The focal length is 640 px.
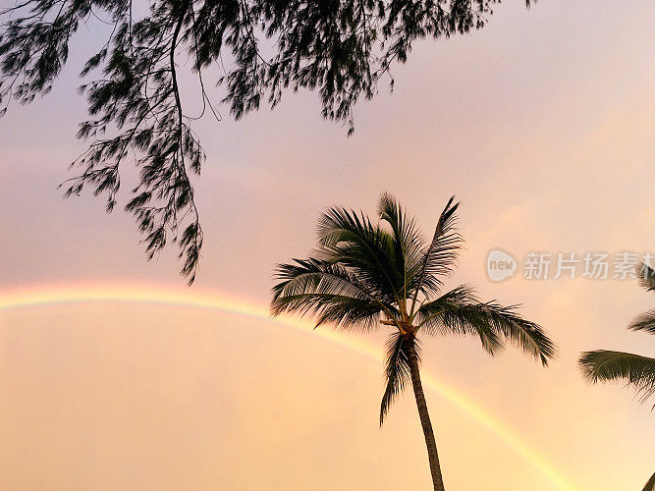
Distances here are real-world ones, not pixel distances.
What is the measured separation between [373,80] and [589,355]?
312 inches

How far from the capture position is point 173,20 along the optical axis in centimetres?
734

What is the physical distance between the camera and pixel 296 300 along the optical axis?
12.8m

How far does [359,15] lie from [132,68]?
2.86m

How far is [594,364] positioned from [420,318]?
351cm

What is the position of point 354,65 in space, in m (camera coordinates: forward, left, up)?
(8.39, -0.34, 2.34)

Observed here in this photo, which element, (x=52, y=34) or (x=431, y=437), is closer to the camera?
(x=52, y=34)

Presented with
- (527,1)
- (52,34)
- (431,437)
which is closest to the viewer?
(52,34)

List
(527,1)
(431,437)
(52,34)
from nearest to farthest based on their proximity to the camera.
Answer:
(52,34), (527,1), (431,437)

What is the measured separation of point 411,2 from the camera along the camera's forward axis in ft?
26.9

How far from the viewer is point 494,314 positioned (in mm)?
12405

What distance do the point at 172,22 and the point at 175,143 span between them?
1.46m

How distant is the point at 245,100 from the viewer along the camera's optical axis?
837cm

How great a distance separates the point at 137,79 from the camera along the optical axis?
24.7 ft

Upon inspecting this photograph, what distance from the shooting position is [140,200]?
26.2ft

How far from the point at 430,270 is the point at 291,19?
7.14 meters

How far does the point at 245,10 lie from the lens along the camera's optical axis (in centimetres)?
753

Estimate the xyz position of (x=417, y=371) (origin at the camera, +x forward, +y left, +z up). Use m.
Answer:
(12.28, -1.74, -2.44)

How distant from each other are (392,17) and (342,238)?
19.0 ft

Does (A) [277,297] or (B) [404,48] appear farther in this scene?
(A) [277,297]

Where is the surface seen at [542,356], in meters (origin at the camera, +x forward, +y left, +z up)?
(11.84, -3.98, -2.07)

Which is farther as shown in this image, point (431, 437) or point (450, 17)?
point (431, 437)

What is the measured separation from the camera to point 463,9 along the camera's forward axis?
8513 mm
